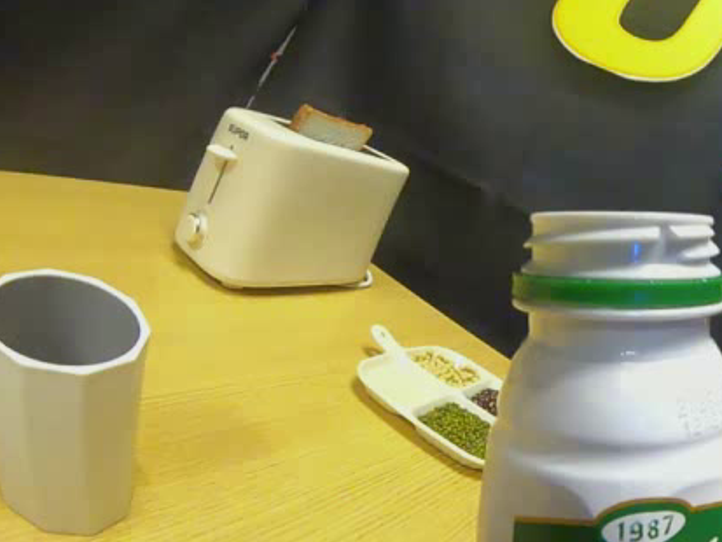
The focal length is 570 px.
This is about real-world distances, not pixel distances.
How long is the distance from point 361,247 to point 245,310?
6.45 inches

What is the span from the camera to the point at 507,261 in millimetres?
750

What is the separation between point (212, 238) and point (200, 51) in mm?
489

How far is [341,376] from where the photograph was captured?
453 millimetres

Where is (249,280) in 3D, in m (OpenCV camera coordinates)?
(-0.110, 0.008, 0.550)

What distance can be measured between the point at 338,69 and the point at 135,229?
0.493 m

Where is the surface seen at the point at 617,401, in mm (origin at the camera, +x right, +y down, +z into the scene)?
(38, 23, 78)

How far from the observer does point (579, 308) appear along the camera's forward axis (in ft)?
0.272

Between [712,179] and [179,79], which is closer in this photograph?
[712,179]

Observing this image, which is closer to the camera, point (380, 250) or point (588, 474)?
point (588, 474)

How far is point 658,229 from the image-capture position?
0.263ft

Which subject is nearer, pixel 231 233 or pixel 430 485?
pixel 430 485

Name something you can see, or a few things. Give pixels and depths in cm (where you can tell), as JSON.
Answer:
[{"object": "uncapped white bottle", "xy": [621, 497], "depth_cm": 7.3}, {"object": "grey cup", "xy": [60, 401]}, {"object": "wooden table", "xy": [240, 514], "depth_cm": 27.0}]

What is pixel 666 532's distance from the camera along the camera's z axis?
0.070 m

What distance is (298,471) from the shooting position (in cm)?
31.9

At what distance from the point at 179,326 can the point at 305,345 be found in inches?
4.43

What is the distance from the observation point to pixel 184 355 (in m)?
0.416

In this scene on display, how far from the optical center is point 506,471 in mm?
89
